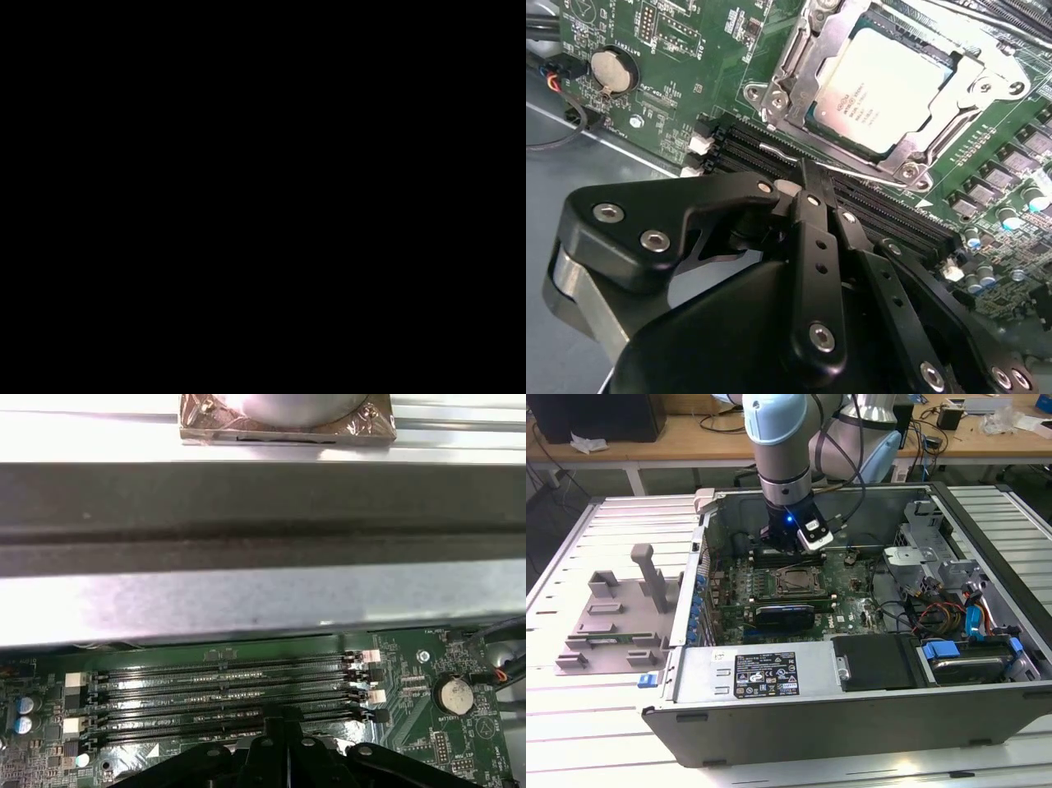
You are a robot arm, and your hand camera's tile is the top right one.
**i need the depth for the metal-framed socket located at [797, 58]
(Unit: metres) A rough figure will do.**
Approximately 0.13 metres

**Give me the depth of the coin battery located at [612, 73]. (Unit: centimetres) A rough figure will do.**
Approximately 16 centimetres

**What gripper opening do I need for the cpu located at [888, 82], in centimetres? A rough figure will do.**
Approximately 4 centimetres

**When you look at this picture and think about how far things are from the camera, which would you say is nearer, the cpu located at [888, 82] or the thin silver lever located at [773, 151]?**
The cpu

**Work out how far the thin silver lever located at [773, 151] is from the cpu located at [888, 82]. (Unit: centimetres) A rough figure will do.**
Approximately 7 centimetres

